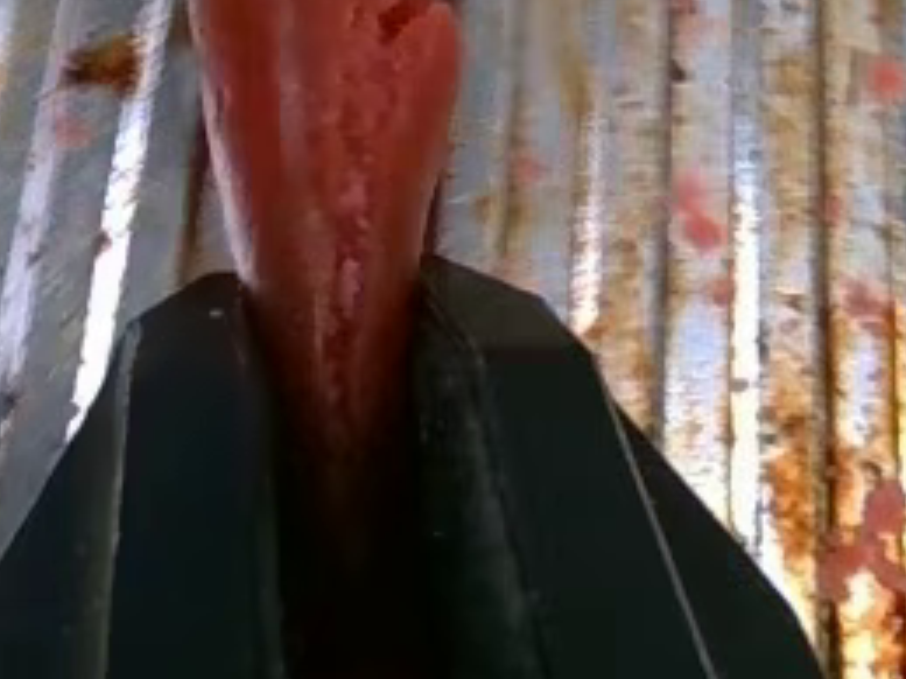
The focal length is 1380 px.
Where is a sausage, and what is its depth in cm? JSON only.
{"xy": [323, 29], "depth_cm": 8.9}
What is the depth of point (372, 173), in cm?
8.7
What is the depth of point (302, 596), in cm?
8.1
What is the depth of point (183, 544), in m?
0.065
